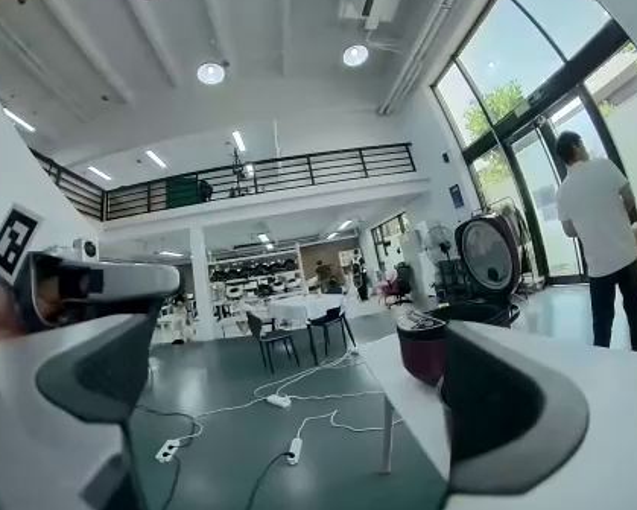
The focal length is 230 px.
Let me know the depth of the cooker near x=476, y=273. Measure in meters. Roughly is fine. 0.77m
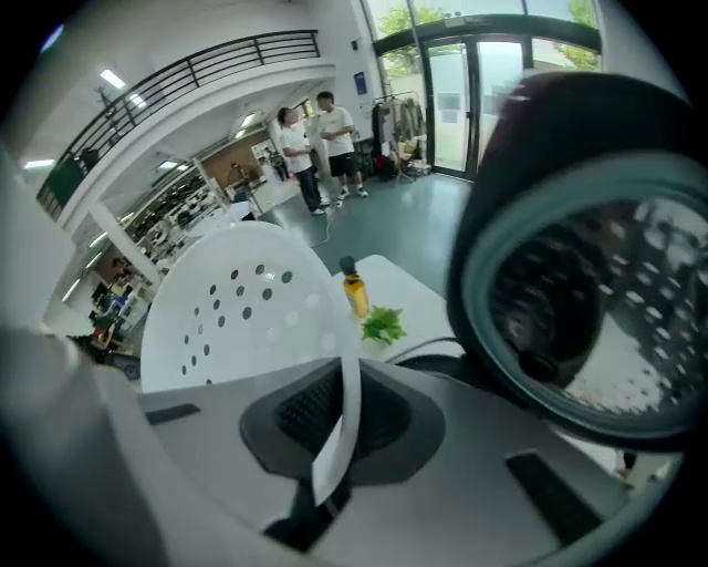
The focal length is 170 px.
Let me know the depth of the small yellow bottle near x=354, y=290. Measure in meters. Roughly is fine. 0.37m
